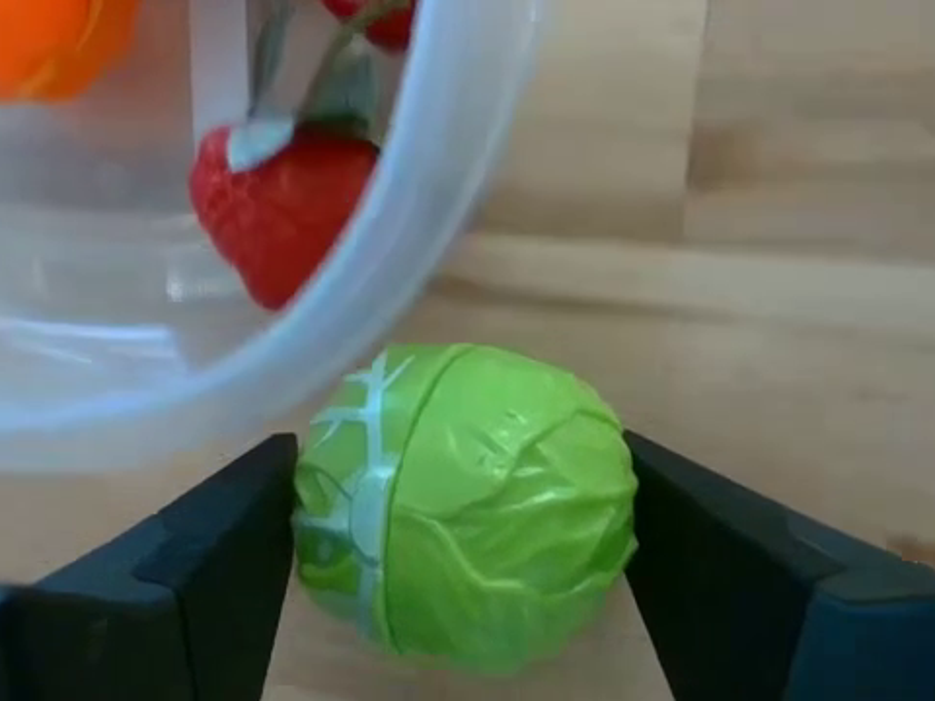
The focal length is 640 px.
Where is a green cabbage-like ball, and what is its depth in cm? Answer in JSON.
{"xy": [462, 522], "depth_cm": 7.8}
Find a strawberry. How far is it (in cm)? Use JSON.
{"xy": [277, 207], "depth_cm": 10.8}
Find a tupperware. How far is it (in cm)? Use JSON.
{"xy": [18, 328], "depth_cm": 14.3}
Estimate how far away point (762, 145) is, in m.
0.104
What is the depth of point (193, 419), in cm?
13.4
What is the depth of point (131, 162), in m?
0.134
